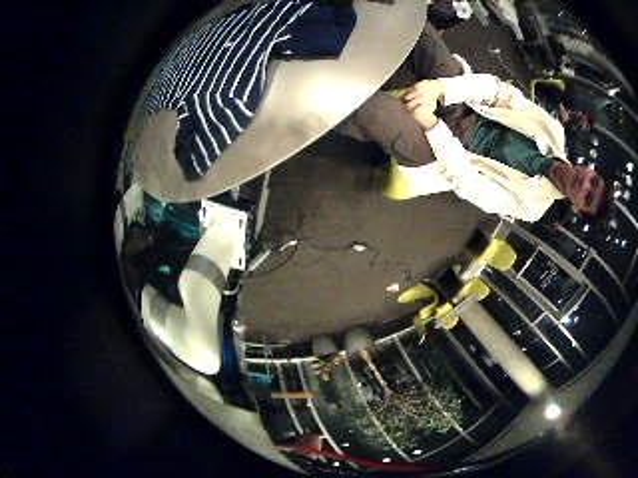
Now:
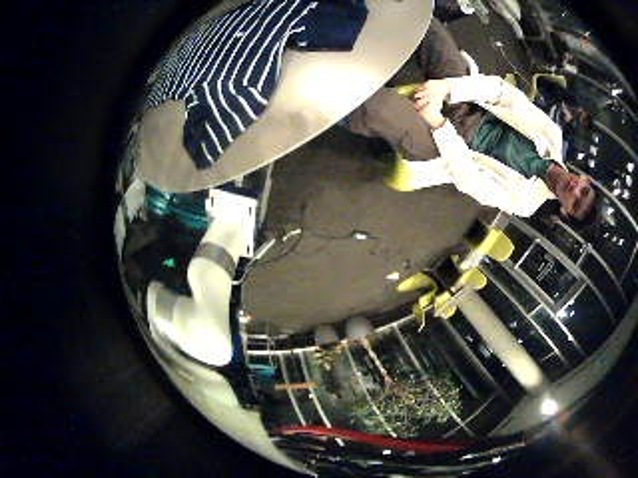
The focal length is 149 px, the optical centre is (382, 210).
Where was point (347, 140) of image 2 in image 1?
[345, 148]
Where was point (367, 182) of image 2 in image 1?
[366, 192]
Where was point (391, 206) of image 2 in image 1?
[390, 216]
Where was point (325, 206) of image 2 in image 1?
[323, 216]
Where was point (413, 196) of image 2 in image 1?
[412, 206]
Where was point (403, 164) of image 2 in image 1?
[400, 171]
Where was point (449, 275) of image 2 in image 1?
[451, 286]
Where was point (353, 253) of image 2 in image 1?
[352, 265]
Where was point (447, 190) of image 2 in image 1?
[446, 198]
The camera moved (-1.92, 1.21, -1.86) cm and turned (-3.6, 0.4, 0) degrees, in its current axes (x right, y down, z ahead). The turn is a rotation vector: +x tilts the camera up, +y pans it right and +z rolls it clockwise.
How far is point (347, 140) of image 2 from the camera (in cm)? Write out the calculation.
In image 1: (345, 148)
Lens distortion: small
Without the rotation = (345, 148) rotated by (3.6, -0.4, 0) degrees = (343, 137)
Disparity in x = 343 - 347 = -4 px, too small to triangulate
Estimated depth ~ 94.0 cm
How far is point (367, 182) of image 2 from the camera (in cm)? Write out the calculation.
In image 1: (366, 192)
Lens distortion: small
Without the rotation = (366, 192) rotated by (3.6, -0.4, 0) degrees = (365, 182)
Disparity in x = 365 - 367 = -2 px, too small to triangulate
Estimated depth ~ 116.2 cm
